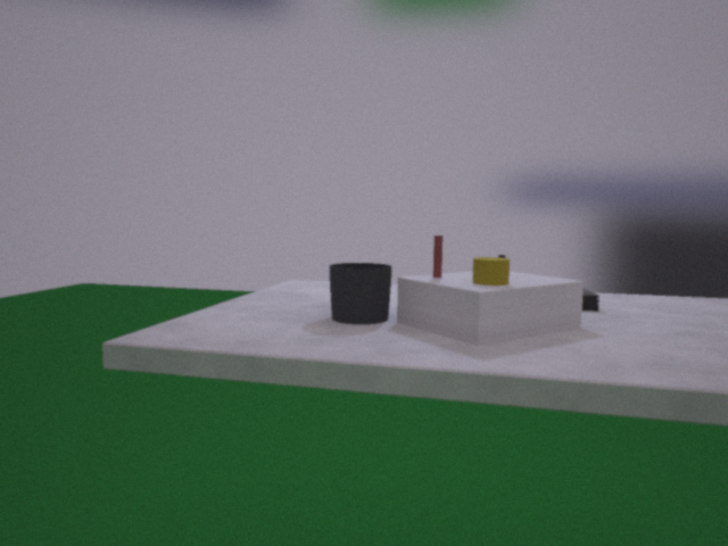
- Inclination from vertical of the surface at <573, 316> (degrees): 0
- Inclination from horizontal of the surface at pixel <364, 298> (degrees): 87
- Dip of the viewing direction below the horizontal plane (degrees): 7
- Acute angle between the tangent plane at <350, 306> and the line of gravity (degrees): 4
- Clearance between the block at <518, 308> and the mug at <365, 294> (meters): 0.011
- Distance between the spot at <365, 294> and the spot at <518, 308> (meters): 0.183
